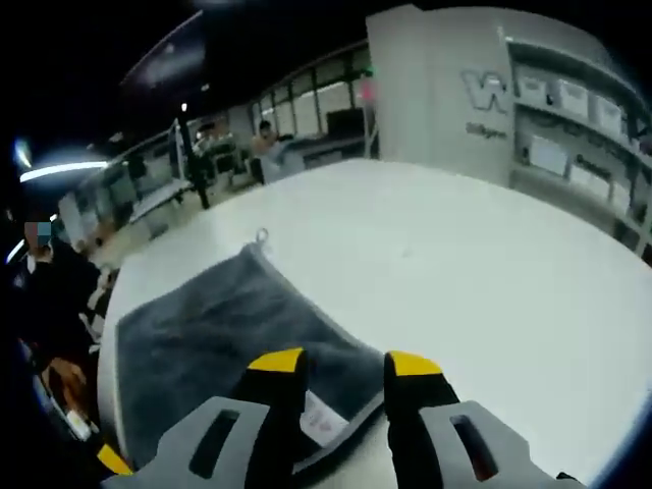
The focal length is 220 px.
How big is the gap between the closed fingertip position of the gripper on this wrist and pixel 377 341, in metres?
0.097

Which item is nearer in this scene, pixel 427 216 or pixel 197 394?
pixel 197 394

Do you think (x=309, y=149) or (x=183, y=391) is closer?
(x=183, y=391)

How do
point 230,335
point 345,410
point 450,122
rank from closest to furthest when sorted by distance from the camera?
point 345,410, point 230,335, point 450,122

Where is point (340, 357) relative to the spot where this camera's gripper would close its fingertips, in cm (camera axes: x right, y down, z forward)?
(-0.9, 3.9, 5.3)

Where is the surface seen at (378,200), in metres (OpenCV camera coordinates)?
(0.102, -0.135, 0.533)

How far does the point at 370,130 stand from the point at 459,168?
47.76 inches

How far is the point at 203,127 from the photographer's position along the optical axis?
4010 millimetres

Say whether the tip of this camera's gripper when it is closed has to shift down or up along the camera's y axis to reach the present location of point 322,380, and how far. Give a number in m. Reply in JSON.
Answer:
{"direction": "down", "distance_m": 0.055}

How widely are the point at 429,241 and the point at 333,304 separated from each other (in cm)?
20.4

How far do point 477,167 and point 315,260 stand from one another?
242.0 centimetres

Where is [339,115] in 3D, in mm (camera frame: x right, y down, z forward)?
(29, -2506, 3363)

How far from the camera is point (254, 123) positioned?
4.856m

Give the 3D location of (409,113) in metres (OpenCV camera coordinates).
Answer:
(0.862, -1.704, 2.134)

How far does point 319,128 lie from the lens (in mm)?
4103

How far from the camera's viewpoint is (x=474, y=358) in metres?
0.171

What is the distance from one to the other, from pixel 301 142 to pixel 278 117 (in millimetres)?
3517

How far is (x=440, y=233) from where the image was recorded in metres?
0.371

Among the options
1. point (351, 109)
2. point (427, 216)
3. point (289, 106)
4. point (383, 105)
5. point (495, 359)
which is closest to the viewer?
point (495, 359)

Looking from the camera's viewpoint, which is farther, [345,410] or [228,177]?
[228,177]

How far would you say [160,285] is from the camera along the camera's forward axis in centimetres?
34.1

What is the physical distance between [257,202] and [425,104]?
2395 mm

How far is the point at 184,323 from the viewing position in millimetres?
243

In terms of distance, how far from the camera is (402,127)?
2.294 metres

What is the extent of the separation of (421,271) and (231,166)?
4.743m

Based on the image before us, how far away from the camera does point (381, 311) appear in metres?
0.247

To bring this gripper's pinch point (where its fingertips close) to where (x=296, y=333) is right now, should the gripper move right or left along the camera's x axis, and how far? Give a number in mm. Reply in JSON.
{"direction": "left", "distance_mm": 53}
